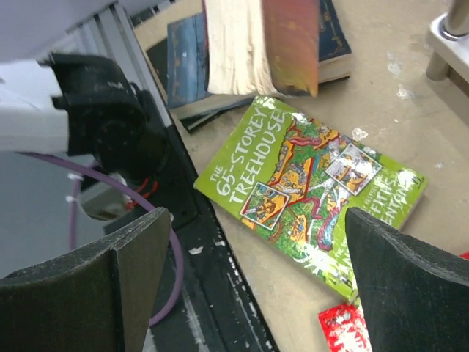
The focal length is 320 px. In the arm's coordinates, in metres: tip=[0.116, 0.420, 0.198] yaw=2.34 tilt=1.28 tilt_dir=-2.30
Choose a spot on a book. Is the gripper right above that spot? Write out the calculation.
Book: pixel (289, 172)
Spot straight below the gripper: (299, 257)
Error right in the image ≈ -0.006 m
Error up in the image ≈ 0.085 m
Image right, in the arm's axes = (cos(yaw), sin(yaw)) = (cos(2.34), sin(2.34)) = (-0.696, 0.718)
Image up, in the arm's axes = (-sin(yaw), cos(yaw)) = (-0.718, -0.696)
Move = error right × image right + error up × image up = -0.006 × (-0.696, 0.718) + 0.085 × (-0.718, -0.696) = (-0.057, -0.063) m
Target = tip + move = (0.116, 0.420) + (-0.057, -0.063) = (0.059, 0.357) m
Distance to move = √((-0.057)² + (-0.063)²) = 0.085 m
Lined up (within 0.02 m)? 0.085 ≥ 0.02, so no
